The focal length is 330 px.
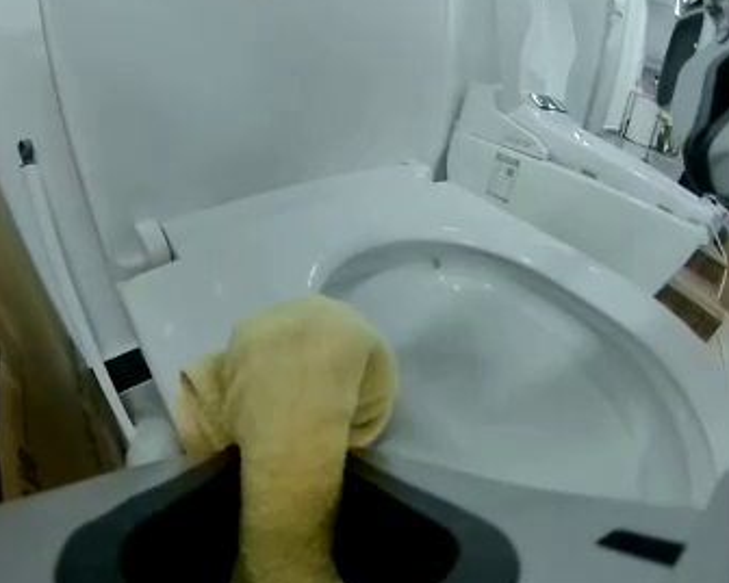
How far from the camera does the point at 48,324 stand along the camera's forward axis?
10.46 inches

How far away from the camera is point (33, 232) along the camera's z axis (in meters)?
0.270

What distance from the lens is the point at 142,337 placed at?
136 mm

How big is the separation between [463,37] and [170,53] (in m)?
0.812

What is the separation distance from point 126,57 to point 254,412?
0.637 ft

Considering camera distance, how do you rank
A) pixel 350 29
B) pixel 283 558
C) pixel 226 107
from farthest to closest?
pixel 350 29 → pixel 226 107 → pixel 283 558

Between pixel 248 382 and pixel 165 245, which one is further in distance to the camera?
pixel 165 245

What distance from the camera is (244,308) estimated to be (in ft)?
0.551

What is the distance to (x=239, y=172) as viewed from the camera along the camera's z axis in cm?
21.6

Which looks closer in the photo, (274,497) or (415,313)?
(274,497)

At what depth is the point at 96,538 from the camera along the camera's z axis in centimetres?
3.9

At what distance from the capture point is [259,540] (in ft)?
0.254

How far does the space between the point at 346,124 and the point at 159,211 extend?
6.84 inches

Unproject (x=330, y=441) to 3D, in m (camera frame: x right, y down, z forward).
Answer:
(-0.009, 0.046, 0.096)

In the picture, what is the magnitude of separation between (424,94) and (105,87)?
0.297 metres

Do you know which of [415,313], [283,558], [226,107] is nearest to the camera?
[283,558]

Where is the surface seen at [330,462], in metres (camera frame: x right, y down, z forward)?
(-0.008, 0.051, 0.092)

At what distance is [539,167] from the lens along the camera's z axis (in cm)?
67.6

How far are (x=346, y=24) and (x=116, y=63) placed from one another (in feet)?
0.585

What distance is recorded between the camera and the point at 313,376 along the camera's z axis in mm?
101

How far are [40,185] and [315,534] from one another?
0.442 meters

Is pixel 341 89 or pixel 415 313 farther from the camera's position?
pixel 415 313

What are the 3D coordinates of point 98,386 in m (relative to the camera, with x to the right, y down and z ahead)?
(-0.438, 0.169, 0.421)
